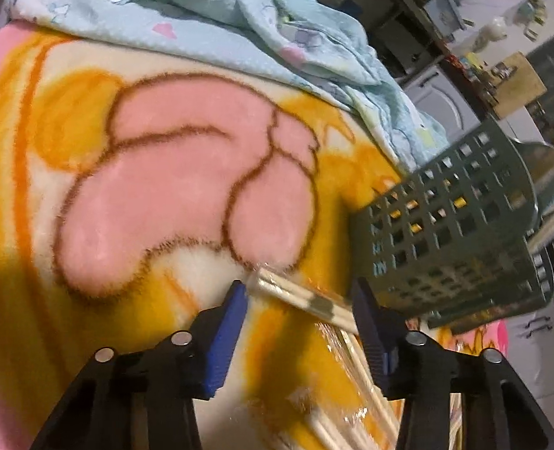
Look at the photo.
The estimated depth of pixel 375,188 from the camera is twenty-three centimetres.
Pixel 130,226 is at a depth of ten centimetres.
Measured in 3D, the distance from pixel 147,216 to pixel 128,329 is five centimetres.
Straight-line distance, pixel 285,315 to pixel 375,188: fifteen centimetres.
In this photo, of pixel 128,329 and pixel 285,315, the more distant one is pixel 285,315.
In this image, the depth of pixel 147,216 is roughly eleven centimetres.
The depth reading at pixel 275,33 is twenty-one centimetres.
